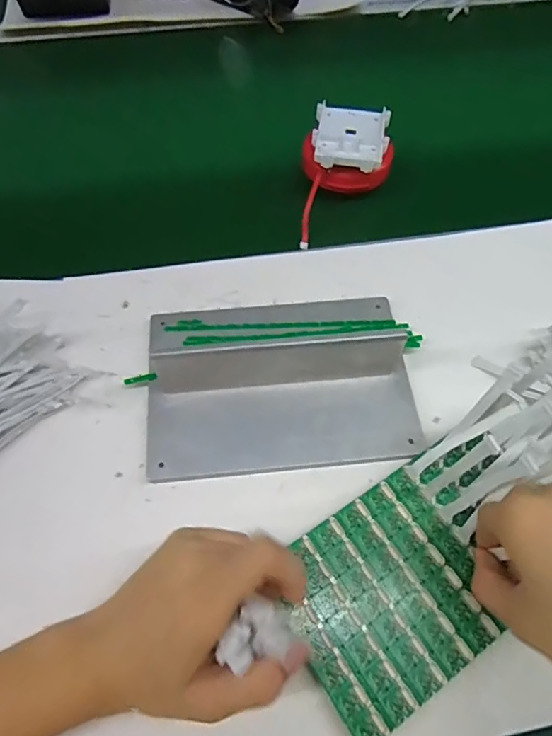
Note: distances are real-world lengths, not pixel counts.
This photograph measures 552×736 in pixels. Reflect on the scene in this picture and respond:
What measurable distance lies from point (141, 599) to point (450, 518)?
0.640ft

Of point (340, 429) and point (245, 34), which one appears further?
point (245, 34)

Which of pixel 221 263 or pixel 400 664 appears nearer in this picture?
pixel 400 664

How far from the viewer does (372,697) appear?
0.279 m

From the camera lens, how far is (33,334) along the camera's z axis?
0.376 metres

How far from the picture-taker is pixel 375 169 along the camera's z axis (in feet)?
1.492

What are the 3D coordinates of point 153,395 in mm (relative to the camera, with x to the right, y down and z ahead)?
(-91, 21, 365)

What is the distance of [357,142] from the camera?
461mm

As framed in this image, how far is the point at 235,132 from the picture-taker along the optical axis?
33.65 inches

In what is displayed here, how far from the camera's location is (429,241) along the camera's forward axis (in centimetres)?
44.3

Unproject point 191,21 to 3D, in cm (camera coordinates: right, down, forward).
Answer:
(-12.3, -50.2, 71.6)

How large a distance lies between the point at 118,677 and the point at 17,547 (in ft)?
0.420

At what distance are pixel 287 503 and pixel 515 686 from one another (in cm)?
19.6

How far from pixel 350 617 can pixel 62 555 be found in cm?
19.3

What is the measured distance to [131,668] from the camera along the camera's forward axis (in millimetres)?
247

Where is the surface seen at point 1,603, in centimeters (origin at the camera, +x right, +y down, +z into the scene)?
(-18.0, 15.4, 32.3)

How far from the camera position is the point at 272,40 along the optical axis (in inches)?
28.89

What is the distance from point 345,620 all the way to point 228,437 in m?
0.141

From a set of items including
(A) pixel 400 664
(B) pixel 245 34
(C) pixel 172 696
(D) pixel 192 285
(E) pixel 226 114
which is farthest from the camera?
(E) pixel 226 114

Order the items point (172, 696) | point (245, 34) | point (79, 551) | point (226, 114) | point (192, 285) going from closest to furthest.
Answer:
point (172, 696), point (79, 551), point (192, 285), point (245, 34), point (226, 114)

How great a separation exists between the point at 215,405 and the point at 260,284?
0.123 meters

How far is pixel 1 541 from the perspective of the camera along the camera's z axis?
32.7 centimetres

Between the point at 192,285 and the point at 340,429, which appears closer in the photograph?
the point at 340,429
